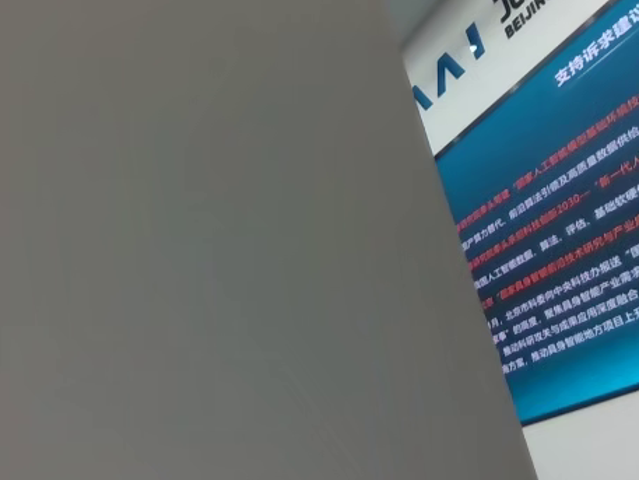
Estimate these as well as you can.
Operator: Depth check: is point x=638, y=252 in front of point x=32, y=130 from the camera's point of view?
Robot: Nope
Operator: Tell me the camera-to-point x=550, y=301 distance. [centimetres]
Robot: The depth is 549 cm.
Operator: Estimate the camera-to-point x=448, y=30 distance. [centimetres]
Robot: It's roughly 592 cm from the lens.
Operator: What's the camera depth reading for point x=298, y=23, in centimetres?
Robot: I'd say 72 cm.
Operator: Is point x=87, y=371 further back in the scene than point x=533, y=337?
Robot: Nope
